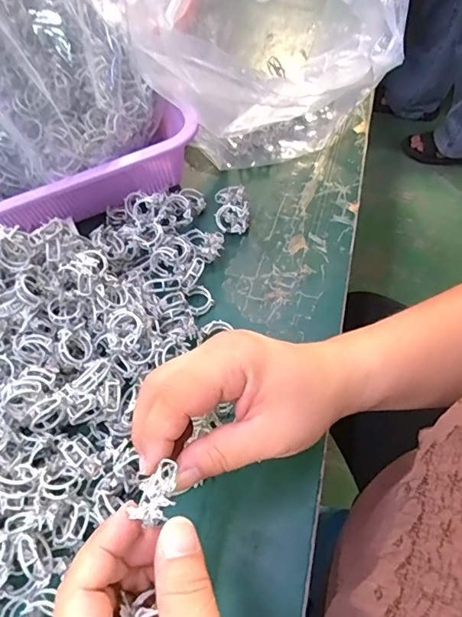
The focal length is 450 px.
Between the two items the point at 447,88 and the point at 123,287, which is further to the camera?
the point at 447,88

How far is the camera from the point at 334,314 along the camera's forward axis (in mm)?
373

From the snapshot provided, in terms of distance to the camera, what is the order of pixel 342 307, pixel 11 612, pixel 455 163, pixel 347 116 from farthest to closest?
pixel 455 163
pixel 347 116
pixel 342 307
pixel 11 612

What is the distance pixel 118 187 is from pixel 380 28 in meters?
0.265

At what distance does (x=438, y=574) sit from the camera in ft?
0.602

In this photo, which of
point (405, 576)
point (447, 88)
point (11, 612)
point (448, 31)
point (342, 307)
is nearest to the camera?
point (405, 576)

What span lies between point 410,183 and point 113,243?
1.207m

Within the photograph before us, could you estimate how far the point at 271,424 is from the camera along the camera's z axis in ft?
0.734

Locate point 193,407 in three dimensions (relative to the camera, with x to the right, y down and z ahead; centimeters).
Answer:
(-1.8, 4.6, 21.2)

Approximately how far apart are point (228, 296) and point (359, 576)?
223 mm

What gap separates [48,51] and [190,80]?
0.523 feet

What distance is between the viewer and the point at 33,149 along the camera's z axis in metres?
0.390

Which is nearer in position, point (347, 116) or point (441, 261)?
point (347, 116)

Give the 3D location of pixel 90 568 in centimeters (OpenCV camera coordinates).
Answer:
(-5.6, 10.3, 18.0)

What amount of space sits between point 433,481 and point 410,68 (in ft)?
4.526

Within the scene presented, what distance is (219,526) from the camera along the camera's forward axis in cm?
30.0

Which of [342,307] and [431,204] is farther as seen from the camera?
[431,204]

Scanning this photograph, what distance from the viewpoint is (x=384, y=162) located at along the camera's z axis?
139.3 centimetres

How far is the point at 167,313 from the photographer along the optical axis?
352mm

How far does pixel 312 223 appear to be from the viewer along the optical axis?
1.365 feet

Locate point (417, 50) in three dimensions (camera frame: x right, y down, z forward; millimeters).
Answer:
(511, -706, 1248)

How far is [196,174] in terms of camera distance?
18.41 inches

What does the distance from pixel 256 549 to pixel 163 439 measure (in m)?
0.132
